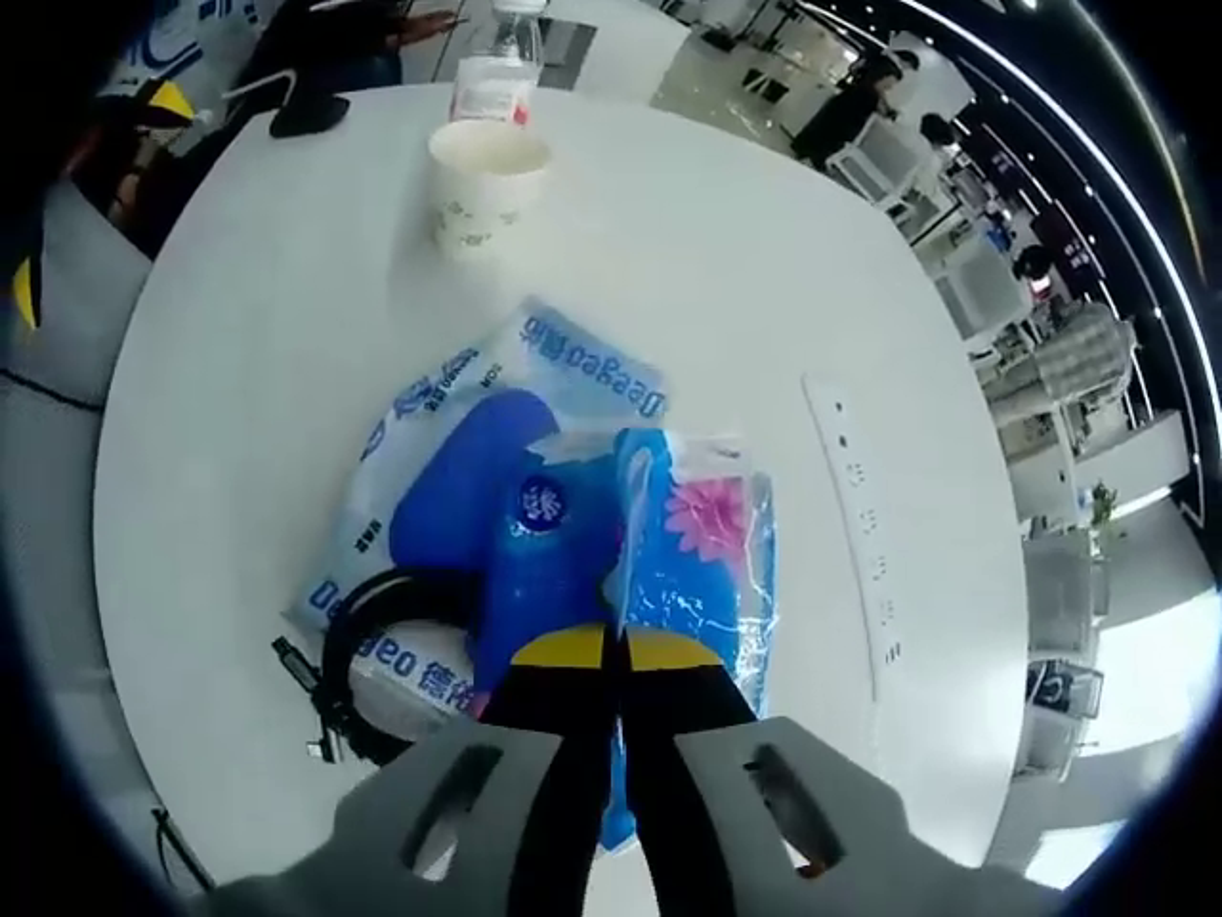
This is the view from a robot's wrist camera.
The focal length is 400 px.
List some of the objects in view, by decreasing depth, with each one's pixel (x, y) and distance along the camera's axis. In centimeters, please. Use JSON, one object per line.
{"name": "white power strip", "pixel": [860, 503], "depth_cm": 29.0}
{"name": "blue white plastic bag", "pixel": [426, 488], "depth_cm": 17.4}
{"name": "white paper cup", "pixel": [487, 176], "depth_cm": 16.4}
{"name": "black cable", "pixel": [447, 597], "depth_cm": 15.1}

